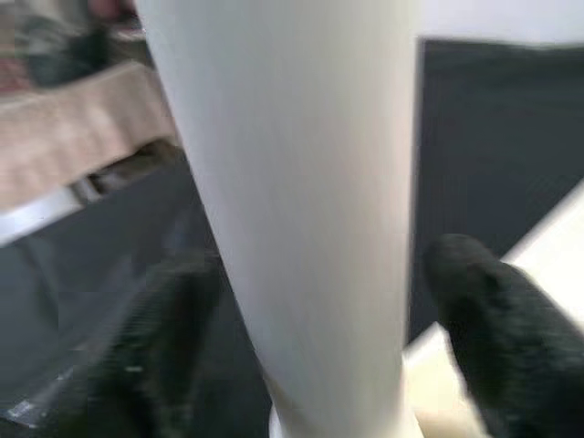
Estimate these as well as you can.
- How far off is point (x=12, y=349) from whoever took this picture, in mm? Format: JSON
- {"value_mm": 263}
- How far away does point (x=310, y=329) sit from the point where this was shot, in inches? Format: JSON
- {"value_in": 2.9}
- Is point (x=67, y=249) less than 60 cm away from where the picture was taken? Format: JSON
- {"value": true}
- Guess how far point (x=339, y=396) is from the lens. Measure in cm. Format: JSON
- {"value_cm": 8.3}
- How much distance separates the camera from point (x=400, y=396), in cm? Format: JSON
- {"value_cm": 9.5}
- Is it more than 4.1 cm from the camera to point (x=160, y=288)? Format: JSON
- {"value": true}
